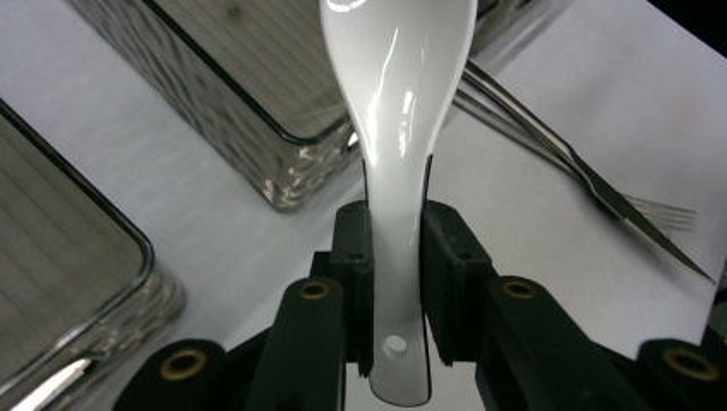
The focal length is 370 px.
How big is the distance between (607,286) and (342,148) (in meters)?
0.20

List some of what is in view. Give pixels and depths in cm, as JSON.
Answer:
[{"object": "white ceramic spoon", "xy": [398, 112], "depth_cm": 8.7}]

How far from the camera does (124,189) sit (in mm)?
188

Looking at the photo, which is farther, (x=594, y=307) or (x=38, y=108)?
(x=594, y=307)

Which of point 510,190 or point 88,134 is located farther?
point 510,190

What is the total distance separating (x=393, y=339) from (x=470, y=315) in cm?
3.0

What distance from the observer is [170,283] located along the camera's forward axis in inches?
6.63

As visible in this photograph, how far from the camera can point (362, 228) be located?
0.08 m

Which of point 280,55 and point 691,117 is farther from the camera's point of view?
point 691,117

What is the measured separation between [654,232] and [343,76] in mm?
263

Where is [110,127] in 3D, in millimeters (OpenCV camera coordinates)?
(-135, -42, 198)

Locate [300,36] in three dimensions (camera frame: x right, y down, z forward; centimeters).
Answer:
(-4.3, -11.6, 25.3)

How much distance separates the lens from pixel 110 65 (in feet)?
0.69

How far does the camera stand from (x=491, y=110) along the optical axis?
27.1cm

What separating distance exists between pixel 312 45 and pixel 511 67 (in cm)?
16.2

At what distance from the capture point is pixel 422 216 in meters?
0.09

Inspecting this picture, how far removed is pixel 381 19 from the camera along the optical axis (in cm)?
8.6

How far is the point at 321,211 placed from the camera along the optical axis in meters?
0.21
